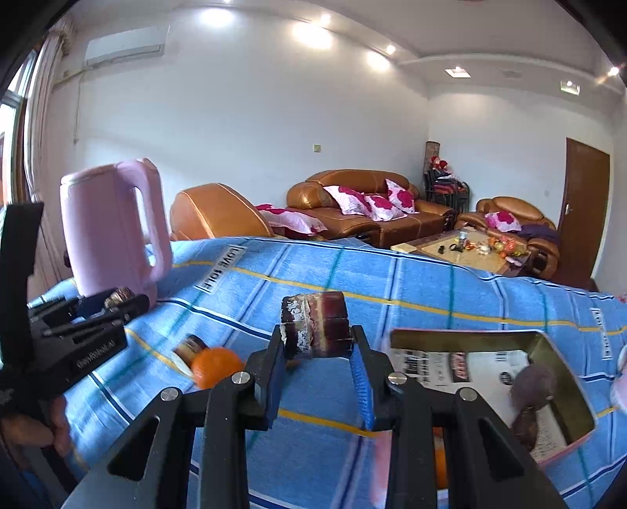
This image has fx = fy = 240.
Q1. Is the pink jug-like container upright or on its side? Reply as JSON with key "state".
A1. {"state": "upright"}

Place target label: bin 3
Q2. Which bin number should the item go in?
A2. bin 3

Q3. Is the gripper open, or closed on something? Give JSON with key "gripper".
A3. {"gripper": "closed on an object"}

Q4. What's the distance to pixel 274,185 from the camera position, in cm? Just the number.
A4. 235.9

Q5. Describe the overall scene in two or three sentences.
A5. A black two-jaw gripper holds a small brown and silvery object above a surface covered with blue plaid cloth, with a pink jug-like container, an orange round item and a pink-rimmed box nearby. Behind is a living room with brown leather sofas, pink and white cushions, a cluttered coffee table and a brown door. A wall-mounted air conditioner and ceiling lights are also visible.

